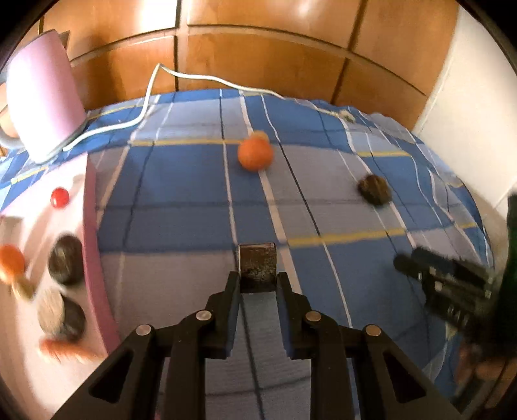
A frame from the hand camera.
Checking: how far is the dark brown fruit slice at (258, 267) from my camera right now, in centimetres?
It's roughly 11.2cm from the lens.

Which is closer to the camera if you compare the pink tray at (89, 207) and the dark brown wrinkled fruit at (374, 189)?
The pink tray is nearer.

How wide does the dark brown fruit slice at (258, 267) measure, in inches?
Roughly 0.9in.

